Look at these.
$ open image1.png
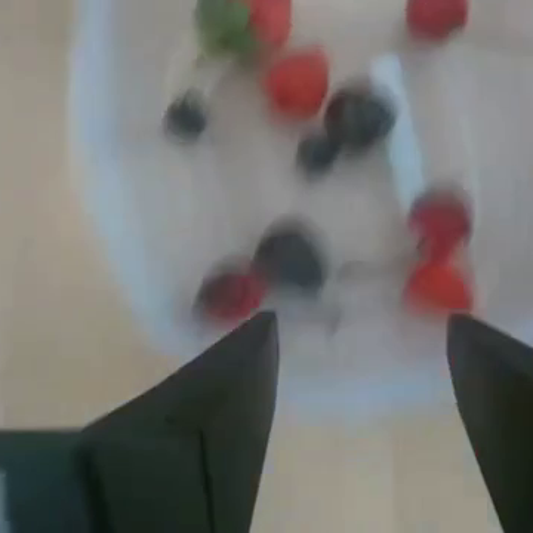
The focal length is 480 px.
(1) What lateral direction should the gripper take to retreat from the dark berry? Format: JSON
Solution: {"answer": "right"}
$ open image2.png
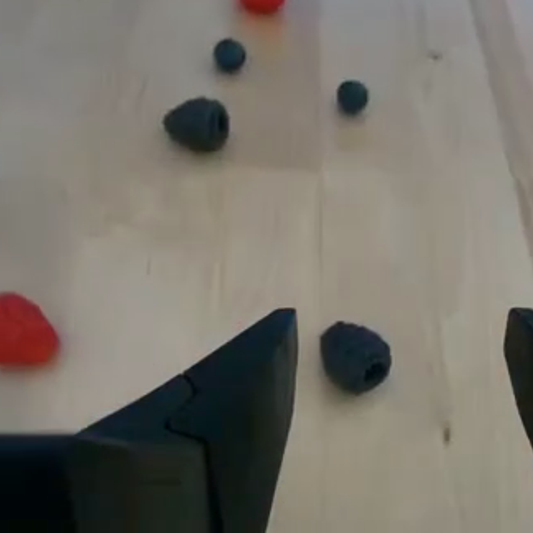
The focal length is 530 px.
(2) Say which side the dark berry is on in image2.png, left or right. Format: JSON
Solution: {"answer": "right"}
